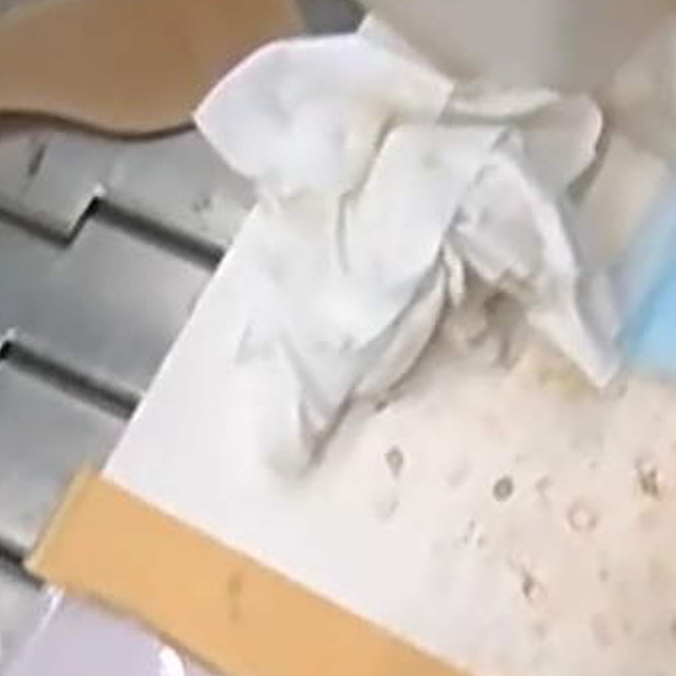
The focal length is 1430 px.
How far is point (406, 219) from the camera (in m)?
0.427
